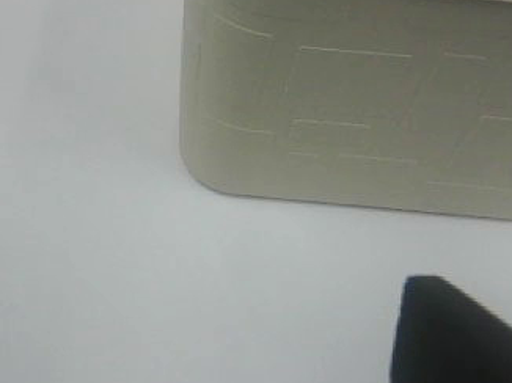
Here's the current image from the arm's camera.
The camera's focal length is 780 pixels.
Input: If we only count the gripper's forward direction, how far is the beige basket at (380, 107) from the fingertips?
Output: about 8.7 inches
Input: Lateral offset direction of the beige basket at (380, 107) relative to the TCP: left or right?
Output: right
